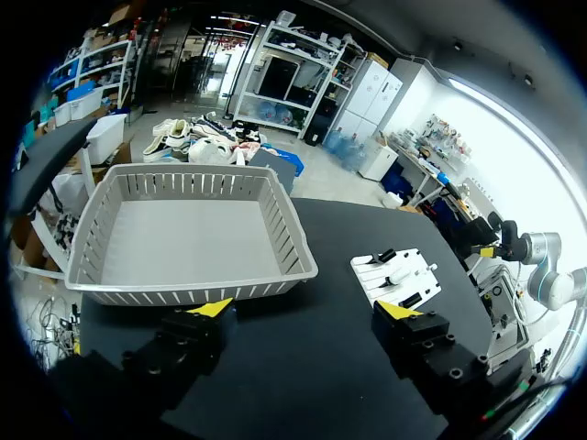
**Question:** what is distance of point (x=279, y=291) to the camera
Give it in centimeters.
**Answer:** 27.1 centimeters

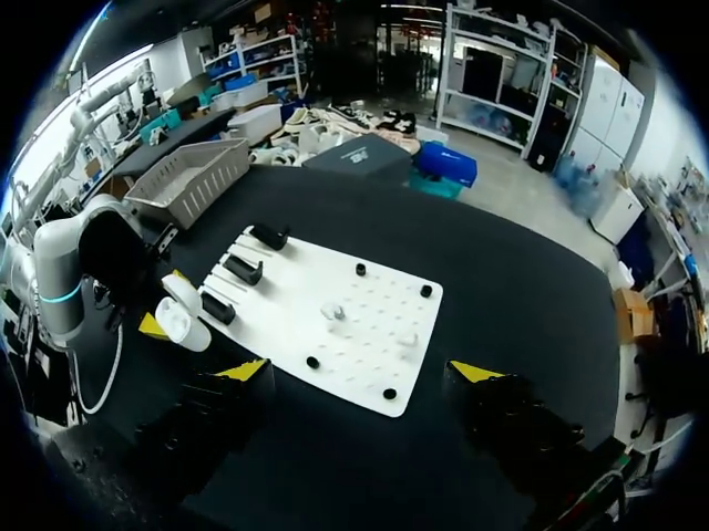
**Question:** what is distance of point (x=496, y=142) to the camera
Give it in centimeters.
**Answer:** 230.6 centimeters

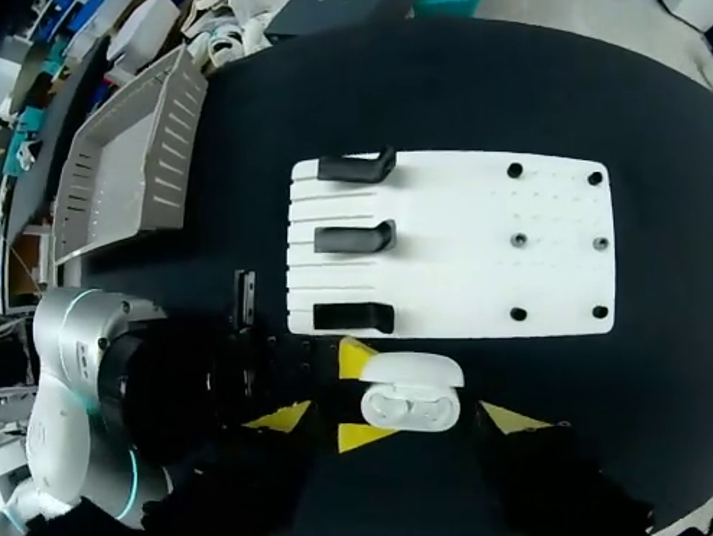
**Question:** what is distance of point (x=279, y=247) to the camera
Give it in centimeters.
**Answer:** 28.7 centimeters

